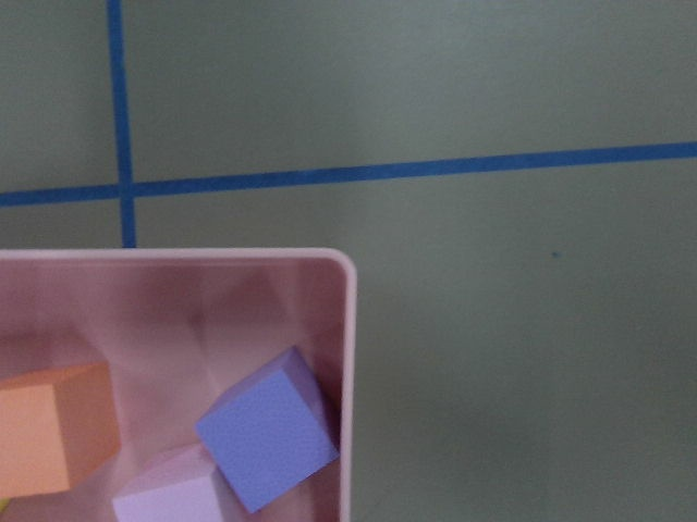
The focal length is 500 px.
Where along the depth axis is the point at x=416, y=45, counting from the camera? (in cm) 33.4 cm
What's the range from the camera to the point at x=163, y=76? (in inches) 13.5 in
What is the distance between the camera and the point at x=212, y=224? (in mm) 345 mm
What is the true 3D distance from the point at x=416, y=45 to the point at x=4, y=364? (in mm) 359 mm
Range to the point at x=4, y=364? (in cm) 35.0 cm
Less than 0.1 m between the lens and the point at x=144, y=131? no
